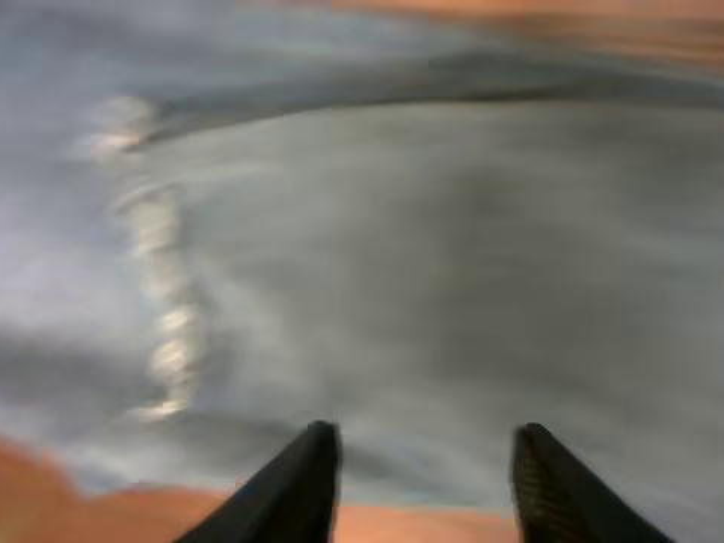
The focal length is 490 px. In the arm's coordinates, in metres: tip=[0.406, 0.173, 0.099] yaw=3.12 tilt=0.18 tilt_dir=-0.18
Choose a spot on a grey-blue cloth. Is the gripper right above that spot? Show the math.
Grey-blue cloth: pixel (474, 257)
Spot straight below the gripper: (472, 255)
Offset right in the image ≈ 0.000 m
Offset up in the image ≈ -0.001 m
Image right, in the arm's axes = (cos(yaw), sin(yaw)) = (cos(3.12), sin(3.12)) = (-1.000, 0.022)
Image up, in the arm's axes = (-sin(yaw), cos(yaw)) = (-0.022, -1.000)
Move = offset right × image right + offset up × image up = 0.000 × (-1.000, 0.022) + (-0.001) × (-0.022, -1.000) = (0.000, 0.001) m
Target = tip + move = (0.406, 0.173) + (0.000, 0.001) = (0.406, 0.174) m
Distance to move = √(0.000² + 0.001²) = 0.001 m
Lined up (within 0.02 m)? 0.001 < 0.02, so yes
